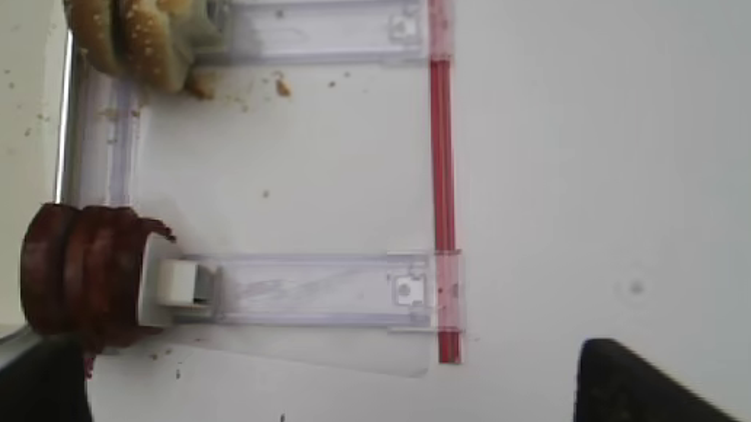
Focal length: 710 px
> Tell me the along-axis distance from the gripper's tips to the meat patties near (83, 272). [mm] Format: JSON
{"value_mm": 158}
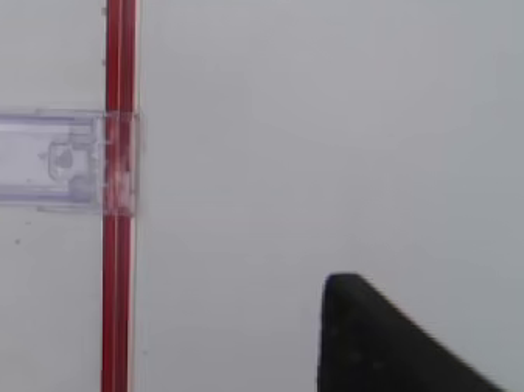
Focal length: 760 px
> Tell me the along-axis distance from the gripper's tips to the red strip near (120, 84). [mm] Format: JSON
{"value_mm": 158}
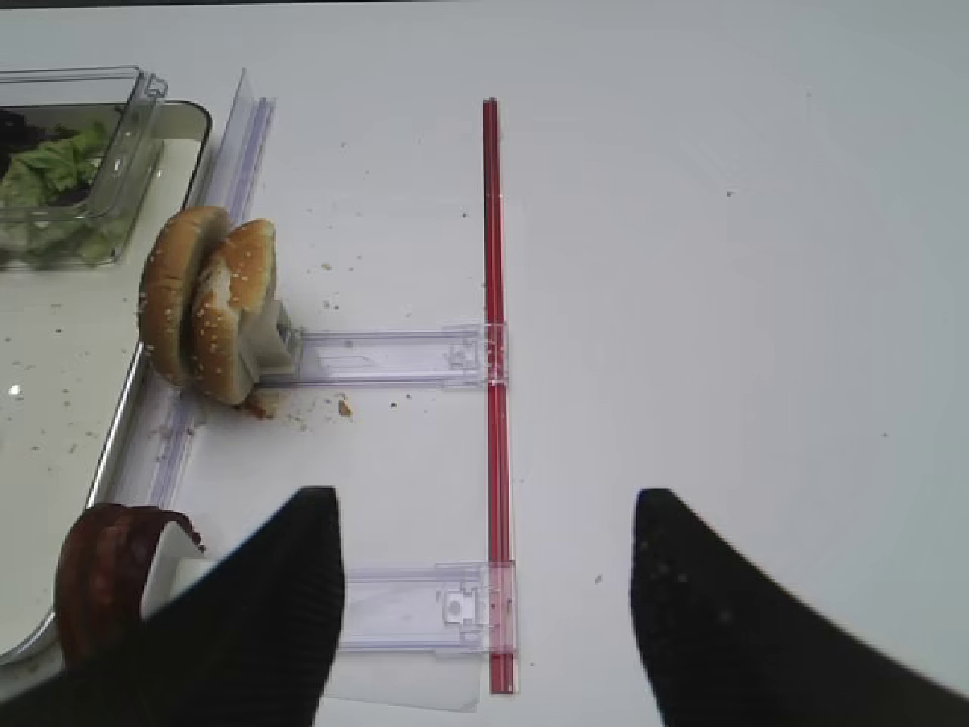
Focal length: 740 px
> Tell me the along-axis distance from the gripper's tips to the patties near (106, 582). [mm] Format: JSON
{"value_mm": 124}
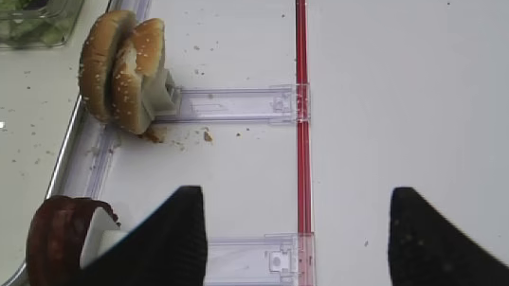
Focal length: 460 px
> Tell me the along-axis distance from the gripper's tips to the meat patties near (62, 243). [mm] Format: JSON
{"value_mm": 125}
